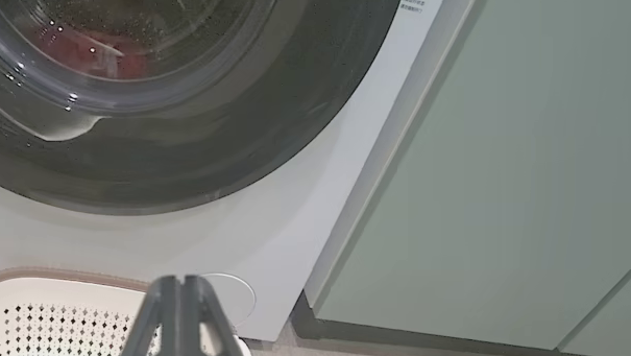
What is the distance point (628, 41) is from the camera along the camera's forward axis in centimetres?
58.7

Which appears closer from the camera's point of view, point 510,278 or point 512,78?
point 512,78

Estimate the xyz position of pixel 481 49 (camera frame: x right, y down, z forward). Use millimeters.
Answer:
(154, -122, 552)

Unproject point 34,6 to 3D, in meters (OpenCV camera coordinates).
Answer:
(-0.262, -0.165, 0.453)

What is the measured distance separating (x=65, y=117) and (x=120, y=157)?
0.068 meters

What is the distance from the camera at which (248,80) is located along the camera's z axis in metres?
0.484

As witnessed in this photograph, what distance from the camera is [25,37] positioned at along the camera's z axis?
46.3 cm

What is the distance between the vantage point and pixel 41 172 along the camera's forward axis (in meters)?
0.477

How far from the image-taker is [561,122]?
0.626 meters

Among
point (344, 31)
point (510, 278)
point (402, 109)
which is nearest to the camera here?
point (344, 31)

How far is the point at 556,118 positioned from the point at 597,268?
0.282 metres

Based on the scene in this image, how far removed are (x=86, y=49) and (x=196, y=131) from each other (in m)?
0.137

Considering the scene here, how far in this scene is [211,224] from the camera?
23.40 inches

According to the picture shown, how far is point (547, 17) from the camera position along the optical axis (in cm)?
55.0

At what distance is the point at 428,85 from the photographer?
57.3cm

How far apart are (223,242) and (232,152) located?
15.1 cm

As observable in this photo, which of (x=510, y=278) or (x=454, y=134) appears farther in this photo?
(x=510, y=278)

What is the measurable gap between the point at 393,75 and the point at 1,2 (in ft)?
1.251

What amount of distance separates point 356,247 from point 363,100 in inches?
8.02

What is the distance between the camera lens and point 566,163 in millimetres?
661

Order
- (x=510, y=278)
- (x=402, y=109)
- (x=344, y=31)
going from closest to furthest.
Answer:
(x=344, y=31), (x=402, y=109), (x=510, y=278)

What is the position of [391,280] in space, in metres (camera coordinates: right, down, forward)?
(0.099, 0.137, 0.714)
